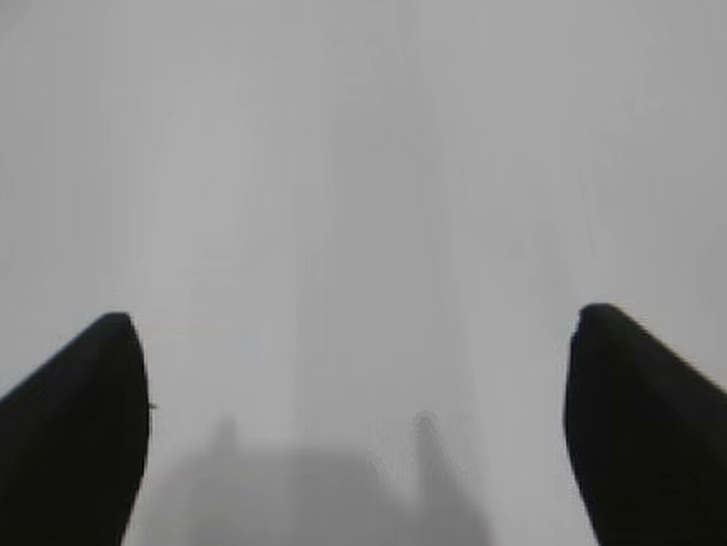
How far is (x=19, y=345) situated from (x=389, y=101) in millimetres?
187

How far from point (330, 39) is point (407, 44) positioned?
1.51 inches

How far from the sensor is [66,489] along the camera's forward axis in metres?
0.093

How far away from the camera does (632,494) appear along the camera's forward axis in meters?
0.101

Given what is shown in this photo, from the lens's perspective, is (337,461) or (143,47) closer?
(337,461)

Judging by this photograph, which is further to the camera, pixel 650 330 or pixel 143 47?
pixel 143 47

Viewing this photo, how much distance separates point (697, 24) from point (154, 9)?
0.899ft

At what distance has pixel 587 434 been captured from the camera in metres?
0.116

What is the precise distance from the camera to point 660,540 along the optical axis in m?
0.094

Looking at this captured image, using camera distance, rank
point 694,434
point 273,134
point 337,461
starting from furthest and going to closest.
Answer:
point 273,134
point 337,461
point 694,434

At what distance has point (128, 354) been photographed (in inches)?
4.37

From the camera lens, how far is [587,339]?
112 mm

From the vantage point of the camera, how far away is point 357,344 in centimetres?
30.7

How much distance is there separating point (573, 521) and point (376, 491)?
0.064 meters

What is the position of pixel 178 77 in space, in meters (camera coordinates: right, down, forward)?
(-0.088, -0.093, 0.385)

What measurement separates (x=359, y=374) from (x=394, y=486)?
42mm

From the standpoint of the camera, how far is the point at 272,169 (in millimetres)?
354

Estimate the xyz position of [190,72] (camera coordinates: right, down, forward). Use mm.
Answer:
(-83, -95, 387)

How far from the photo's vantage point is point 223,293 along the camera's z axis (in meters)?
0.319

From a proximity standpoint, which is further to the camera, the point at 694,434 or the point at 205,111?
the point at 205,111

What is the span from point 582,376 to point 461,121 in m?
0.266

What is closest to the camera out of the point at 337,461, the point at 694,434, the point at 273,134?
the point at 694,434

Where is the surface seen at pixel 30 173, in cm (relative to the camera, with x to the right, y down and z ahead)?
(-14.3, -4.3, 35.4)
